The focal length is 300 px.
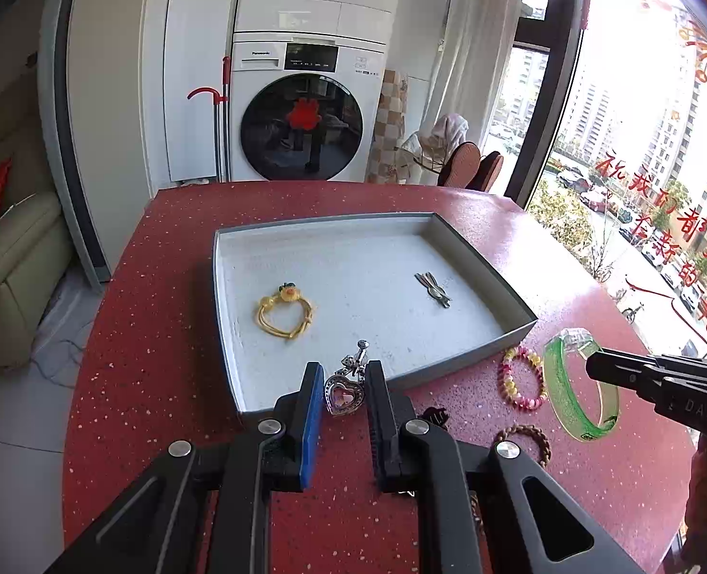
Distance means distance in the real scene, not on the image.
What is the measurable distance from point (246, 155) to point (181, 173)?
295 millimetres

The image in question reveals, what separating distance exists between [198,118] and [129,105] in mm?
381

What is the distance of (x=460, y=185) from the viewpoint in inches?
36.85

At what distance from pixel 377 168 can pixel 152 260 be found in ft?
4.08

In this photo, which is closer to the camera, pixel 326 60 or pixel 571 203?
pixel 326 60

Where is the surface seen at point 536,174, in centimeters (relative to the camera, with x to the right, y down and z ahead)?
(73.8, -45.6, 96.5)

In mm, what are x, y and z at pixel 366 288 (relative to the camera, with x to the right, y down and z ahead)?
(14, 2, 308)

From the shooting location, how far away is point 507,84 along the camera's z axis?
1009mm

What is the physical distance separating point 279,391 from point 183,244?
0.24 meters

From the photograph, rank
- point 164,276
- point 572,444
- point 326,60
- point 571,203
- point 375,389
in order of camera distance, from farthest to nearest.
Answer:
point 571,203, point 326,60, point 164,276, point 572,444, point 375,389

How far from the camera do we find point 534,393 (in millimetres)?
242

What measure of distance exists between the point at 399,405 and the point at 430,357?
6.96 inches

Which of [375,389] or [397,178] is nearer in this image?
[375,389]

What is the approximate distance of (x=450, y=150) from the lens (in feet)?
3.24

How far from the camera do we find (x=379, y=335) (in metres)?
0.27

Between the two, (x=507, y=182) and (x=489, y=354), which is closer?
(x=489, y=354)

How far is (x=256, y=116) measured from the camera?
0.96 m

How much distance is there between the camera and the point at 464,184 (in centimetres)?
93.0

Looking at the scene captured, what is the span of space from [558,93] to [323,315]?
1173 millimetres

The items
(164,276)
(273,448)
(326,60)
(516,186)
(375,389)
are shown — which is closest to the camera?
(273,448)

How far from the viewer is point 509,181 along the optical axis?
104.9cm

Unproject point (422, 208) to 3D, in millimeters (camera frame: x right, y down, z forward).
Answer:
(120, -135, 490)

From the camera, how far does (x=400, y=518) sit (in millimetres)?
152
